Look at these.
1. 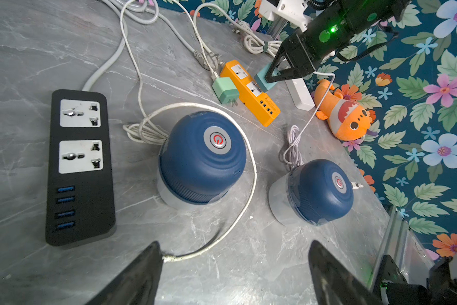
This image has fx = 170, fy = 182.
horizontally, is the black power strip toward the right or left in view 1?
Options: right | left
left
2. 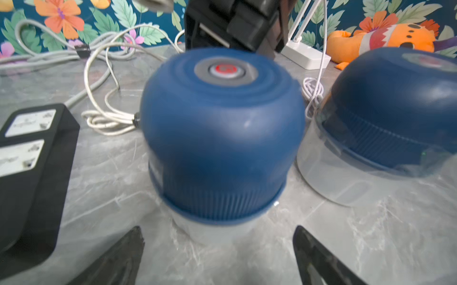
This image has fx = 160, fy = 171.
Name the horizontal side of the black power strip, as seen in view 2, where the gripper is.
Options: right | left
right
